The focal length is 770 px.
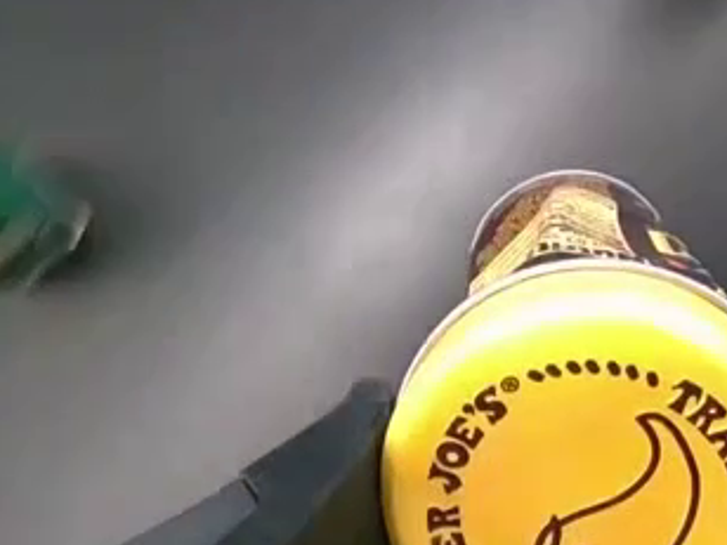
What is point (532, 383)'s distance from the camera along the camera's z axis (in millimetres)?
76

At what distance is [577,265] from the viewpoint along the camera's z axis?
0.081 meters

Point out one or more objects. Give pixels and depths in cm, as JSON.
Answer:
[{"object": "round yellow-lidded jar", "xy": [600, 480], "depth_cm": 7.6}]

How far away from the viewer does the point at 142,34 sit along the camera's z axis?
0.335 meters

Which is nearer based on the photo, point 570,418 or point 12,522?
point 570,418

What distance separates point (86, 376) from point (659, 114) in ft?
0.844

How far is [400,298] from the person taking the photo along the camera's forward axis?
31.4 cm

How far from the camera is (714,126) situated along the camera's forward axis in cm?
29.7

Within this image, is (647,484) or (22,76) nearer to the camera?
(647,484)

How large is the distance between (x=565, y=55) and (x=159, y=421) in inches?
8.76

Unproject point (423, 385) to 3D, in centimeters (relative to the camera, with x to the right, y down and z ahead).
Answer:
(0.7, 1.2, 8.1)

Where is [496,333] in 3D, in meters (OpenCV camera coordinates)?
(0.014, 0.006, 0.077)

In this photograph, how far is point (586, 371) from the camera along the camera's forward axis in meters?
0.074

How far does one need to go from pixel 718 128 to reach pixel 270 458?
27.8cm

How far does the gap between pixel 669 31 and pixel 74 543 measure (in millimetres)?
320

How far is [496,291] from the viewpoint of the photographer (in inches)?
3.28

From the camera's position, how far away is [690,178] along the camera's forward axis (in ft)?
0.977
